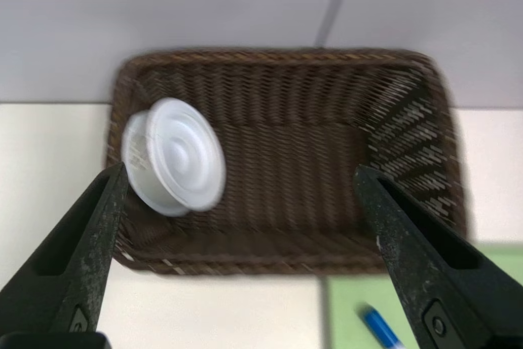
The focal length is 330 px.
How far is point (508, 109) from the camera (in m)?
0.395
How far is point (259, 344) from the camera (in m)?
0.333
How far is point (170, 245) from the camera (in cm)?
30.5
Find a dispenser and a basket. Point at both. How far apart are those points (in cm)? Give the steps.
Dispenser: at (174, 154), depth ≈ 31.8 cm
Basket: at (400, 152), depth ≈ 33.2 cm
Gap in the image plane ≈ 22.8 cm
Depth gap = 33.2 − 31.8 = 1.4 cm
Total distance = √(gap in the image plane² + depth gap²) = √(22.8² + 1.4²) = 22.8 cm
